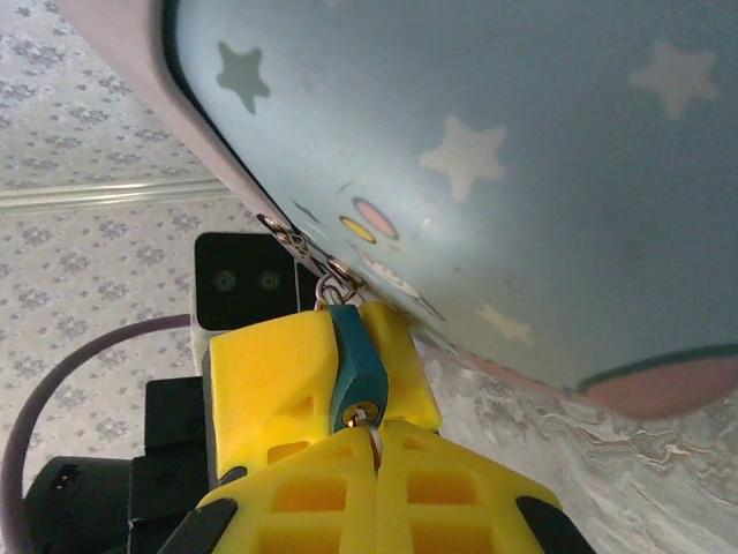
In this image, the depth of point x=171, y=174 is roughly 81.9 centimetres.
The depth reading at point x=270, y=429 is 9.3 centimetres.
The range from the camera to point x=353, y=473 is 7.1 centimetres.
